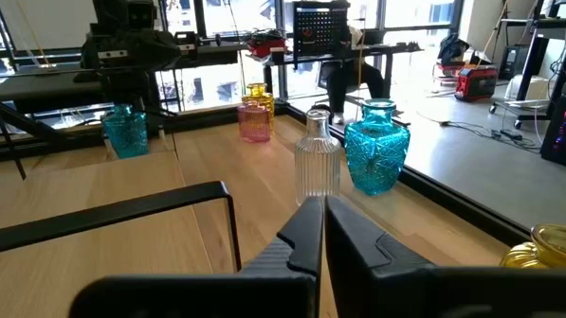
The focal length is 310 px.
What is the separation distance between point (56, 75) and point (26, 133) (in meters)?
0.550

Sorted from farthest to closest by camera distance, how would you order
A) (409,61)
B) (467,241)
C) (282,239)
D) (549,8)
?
1. (409,61)
2. (549,8)
3. (467,241)
4. (282,239)

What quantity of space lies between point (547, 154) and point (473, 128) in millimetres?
754

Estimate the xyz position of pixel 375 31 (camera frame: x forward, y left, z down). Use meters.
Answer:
(3.094, -0.943, -1.293)

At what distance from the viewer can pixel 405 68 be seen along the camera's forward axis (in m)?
4.508

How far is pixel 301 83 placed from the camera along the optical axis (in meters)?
3.977

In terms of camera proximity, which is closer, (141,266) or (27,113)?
(141,266)

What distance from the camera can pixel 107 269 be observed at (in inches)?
10.34

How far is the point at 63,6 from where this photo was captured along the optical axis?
8.318 feet

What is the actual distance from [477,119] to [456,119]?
0.221 meters

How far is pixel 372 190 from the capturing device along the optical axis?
427 millimetres

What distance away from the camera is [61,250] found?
287 millimetres

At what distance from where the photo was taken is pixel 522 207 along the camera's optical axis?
1.795 metres

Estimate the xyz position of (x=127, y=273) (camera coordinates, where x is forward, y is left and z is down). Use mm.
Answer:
(254, 126, 93)

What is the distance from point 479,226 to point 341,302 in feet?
1.158

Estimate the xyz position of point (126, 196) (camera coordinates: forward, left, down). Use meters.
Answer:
(0.372, 0.185, 0.044)

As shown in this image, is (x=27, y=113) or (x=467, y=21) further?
(x=467, y=21)

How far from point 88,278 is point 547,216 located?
222.5cm

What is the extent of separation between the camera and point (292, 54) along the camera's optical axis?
2.589m

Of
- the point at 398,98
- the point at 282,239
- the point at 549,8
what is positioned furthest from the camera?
the point at 398,98

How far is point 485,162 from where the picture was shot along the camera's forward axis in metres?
2.370

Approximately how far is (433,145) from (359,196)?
102.71 inches
